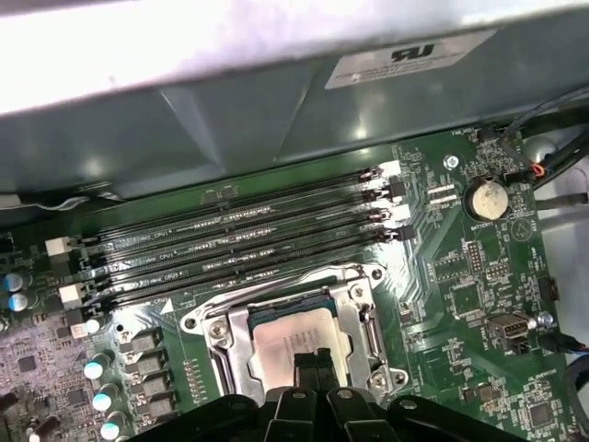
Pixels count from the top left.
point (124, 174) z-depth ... 12.6cm
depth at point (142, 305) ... 17.0cm
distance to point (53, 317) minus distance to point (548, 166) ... -4.0cm
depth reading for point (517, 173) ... 18.7cm
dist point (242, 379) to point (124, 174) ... 10.7cm
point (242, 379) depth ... 17.2cm
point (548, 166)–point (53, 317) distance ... 26.9cm
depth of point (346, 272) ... 17.9cm
